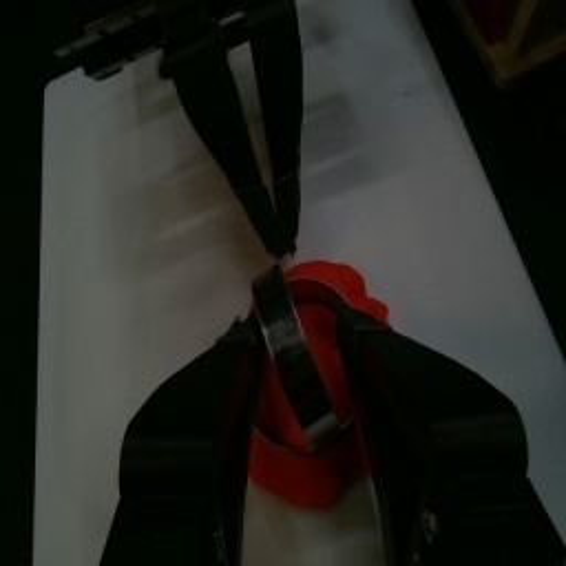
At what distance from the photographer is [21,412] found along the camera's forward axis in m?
0.216

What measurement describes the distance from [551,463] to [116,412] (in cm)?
22.3

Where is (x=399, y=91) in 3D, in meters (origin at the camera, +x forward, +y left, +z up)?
(0.222, -0.076, 0.093)

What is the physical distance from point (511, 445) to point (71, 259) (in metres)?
0.260

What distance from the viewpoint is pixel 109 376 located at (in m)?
0.209

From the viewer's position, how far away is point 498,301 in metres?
0.175

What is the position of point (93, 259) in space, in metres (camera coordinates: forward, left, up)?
(0.236, 0.128, 0.012)

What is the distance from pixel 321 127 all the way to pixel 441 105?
7.4 cm

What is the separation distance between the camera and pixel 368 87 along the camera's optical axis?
22.8 cm

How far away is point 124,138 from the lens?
260 mm

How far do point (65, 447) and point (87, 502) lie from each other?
30 millimetres

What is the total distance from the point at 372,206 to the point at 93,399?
188 mm

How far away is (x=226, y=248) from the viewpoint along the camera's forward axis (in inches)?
8.53

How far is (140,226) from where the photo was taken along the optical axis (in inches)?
9.22

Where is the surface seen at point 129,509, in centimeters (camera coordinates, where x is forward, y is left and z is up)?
(6.9, 3.1, -3.4)

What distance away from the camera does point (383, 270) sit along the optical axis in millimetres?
190

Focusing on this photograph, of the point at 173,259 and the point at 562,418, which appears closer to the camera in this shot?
the point at 562,418

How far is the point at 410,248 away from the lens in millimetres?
191

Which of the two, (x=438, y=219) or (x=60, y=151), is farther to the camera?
(x=60, y=151)

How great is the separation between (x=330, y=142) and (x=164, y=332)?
0.136 metres
